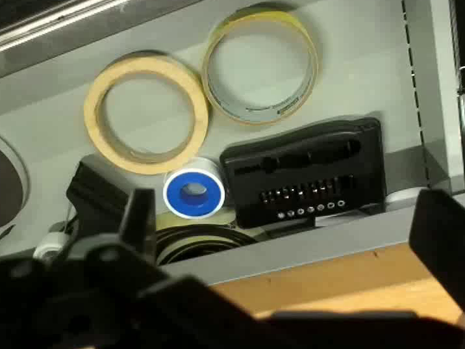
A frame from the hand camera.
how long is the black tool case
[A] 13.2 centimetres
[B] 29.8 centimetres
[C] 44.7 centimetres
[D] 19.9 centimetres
[A] 13.2 centimetres
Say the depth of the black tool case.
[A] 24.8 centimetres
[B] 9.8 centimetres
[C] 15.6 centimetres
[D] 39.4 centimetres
[D] 39.4 centimetres
